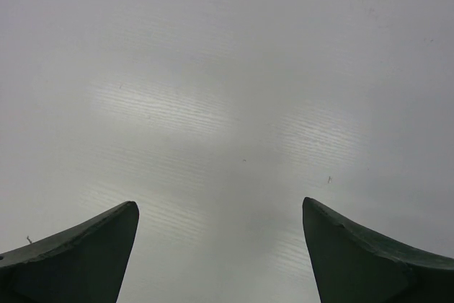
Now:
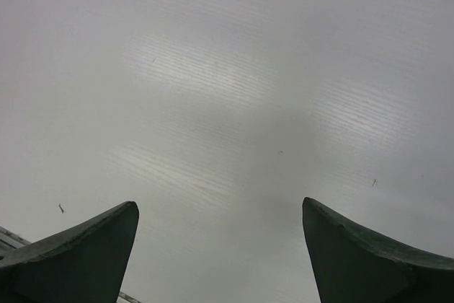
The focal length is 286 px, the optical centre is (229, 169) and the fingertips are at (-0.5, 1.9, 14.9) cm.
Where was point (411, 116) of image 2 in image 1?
[352, 119]
